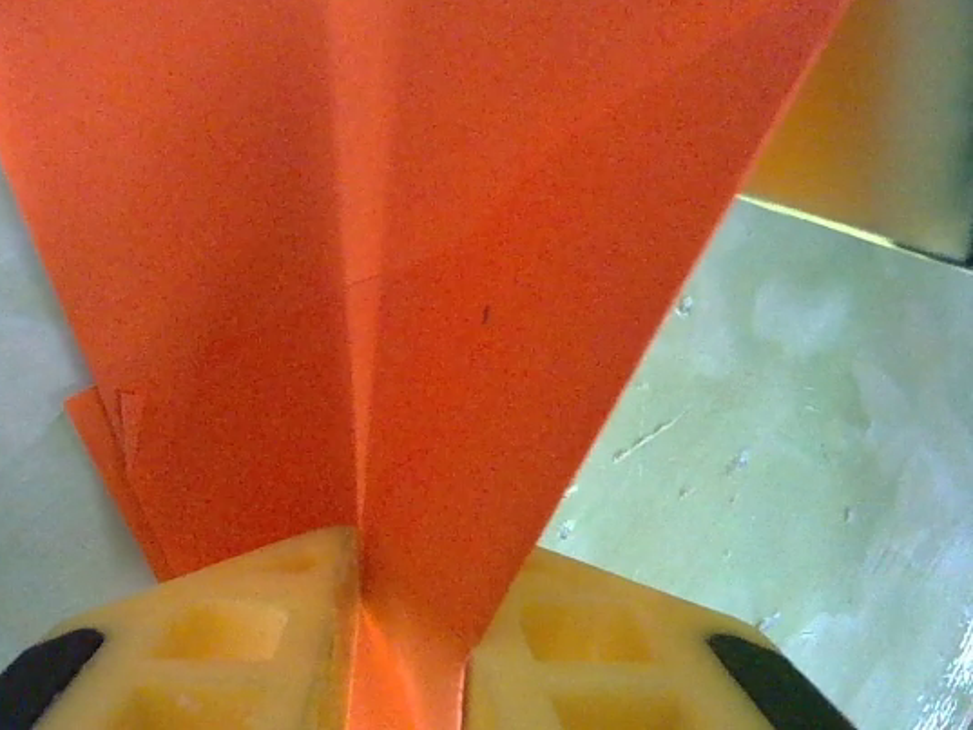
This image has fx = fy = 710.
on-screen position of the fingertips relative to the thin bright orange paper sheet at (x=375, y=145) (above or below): below
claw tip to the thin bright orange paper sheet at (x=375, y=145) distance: 4.9 cm
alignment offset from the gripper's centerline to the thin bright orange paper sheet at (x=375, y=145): left by 0.4 cm, up by 4.5 cm
